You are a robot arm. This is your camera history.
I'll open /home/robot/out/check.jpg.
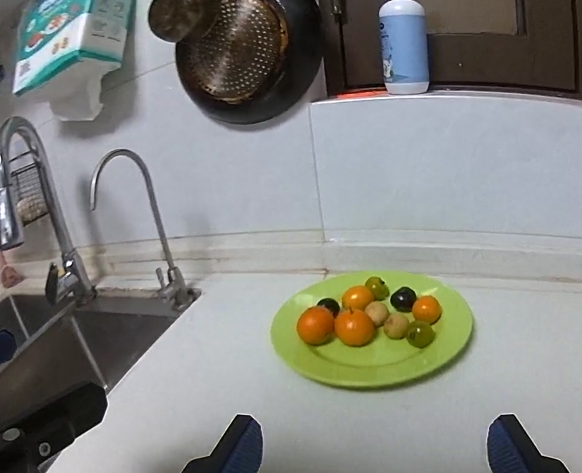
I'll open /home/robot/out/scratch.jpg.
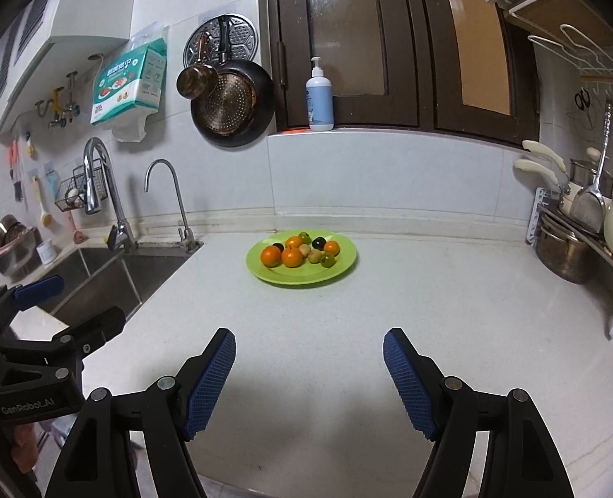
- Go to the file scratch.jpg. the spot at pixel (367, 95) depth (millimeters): 538
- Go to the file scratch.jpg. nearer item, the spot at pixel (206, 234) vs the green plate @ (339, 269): green plate @ (339, 269)
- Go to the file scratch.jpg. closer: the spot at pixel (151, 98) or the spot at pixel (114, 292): spot at pixel (151, 98)
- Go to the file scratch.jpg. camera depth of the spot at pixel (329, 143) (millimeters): 550
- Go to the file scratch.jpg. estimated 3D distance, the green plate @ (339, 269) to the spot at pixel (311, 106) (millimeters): 375
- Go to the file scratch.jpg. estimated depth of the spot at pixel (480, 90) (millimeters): 456
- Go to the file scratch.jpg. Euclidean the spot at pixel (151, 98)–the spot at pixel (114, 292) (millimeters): 565
